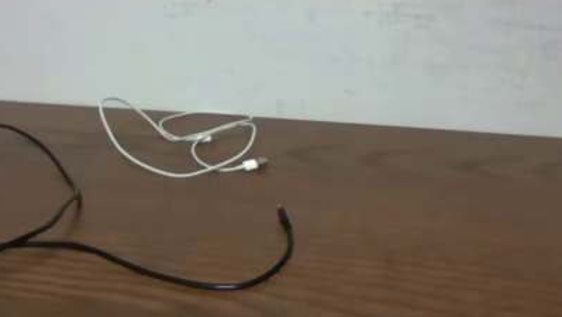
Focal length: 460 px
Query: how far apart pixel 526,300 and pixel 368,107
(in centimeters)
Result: About 33.3 cm.
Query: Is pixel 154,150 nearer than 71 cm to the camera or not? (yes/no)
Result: Yes.
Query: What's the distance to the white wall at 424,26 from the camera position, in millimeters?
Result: About 551 mm.
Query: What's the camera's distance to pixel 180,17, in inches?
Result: About 22.8 in.
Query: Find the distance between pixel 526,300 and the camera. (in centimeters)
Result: About 32.7 cm.
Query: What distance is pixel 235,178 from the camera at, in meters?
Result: About 0.481 m.
